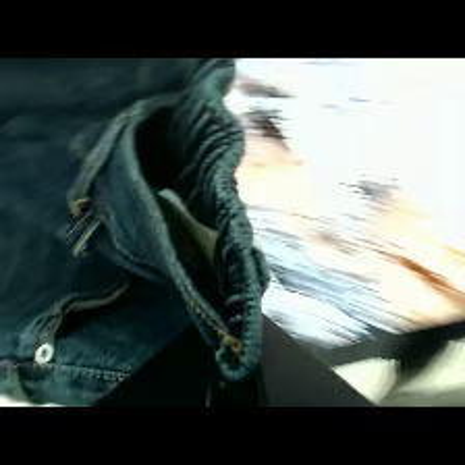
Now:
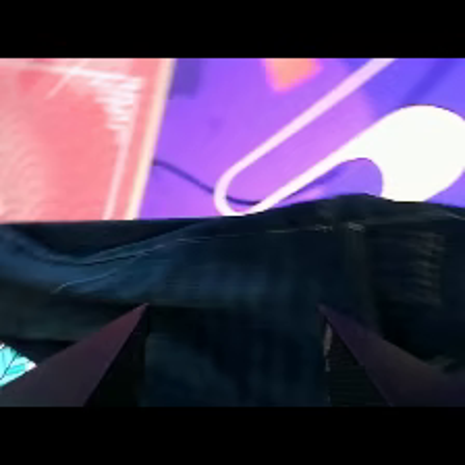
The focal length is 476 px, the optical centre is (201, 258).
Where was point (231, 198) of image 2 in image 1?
out of view
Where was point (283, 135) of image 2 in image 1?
out of view
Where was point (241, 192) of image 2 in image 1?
out of view
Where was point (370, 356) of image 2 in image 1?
on the gripper
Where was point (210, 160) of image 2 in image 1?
out of view
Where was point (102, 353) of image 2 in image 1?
on the gripper
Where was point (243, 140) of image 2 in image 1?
out of view
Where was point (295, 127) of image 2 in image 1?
out of view
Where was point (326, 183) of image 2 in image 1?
out of view
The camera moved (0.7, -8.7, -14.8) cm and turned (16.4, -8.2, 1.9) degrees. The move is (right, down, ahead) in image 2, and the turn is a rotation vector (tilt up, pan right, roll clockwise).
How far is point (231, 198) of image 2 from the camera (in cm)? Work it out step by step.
In image 1: out of view, so can't triangulate
Depth by eye ≈ 45.0 cm
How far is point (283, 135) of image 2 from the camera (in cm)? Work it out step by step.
In image 1: out of view, so can't triangulate
Depth by eye ≈ 43.0 cm
